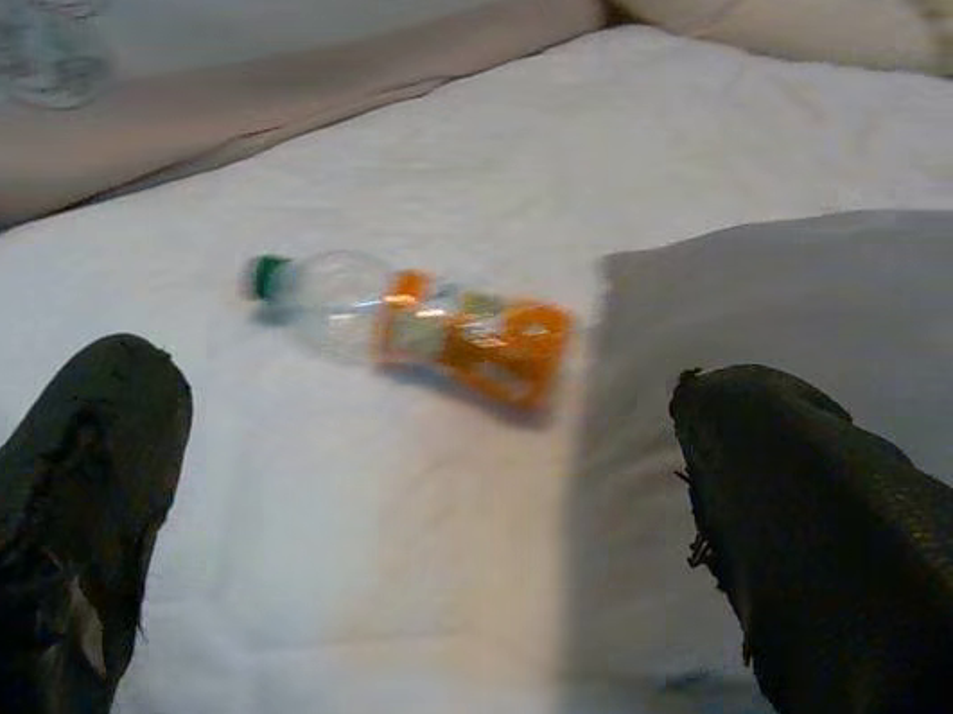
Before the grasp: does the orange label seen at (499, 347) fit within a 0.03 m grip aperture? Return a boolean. False
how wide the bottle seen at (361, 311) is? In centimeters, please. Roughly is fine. Around 5 cm, I'd say.
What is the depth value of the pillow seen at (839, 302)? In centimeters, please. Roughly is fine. Approximately 24 cm.
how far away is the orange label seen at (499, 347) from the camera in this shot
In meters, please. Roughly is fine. Estimated at 0.36 m.
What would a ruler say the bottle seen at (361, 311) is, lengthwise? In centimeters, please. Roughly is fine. 18 cm or so.
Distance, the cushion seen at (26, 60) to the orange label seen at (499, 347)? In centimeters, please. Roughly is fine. They're about 41 cm apart.
